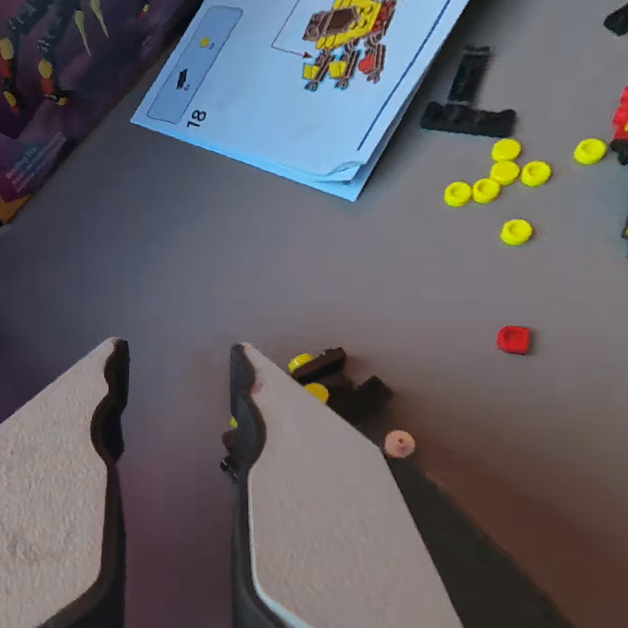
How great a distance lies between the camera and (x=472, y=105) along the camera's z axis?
23.2cm

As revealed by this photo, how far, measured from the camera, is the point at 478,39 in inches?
9.76

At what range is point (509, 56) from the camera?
243 millimetres

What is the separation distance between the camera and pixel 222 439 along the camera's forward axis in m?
0.16

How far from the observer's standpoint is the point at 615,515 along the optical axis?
159mm

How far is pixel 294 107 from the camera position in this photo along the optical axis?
0.739ft

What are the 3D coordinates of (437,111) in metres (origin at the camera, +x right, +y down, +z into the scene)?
(0.037, -0.067, 0.225)

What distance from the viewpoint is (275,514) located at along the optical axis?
0.08m

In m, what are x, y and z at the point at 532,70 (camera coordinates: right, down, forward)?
(0.070, -0.082, 0.238)

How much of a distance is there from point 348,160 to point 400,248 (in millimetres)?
35

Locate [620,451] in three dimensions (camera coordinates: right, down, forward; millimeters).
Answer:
(77, 38, 167)

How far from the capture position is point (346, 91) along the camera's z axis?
224mm

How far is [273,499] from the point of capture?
84mm
